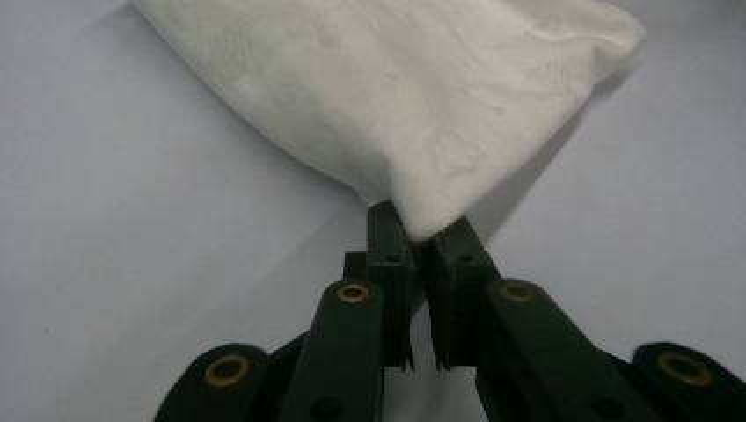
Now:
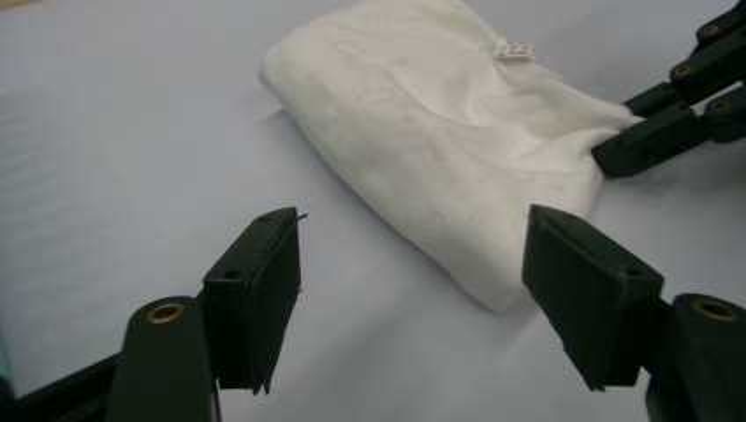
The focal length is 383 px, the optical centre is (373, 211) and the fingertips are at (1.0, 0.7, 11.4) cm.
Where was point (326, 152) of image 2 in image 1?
[187, 55]
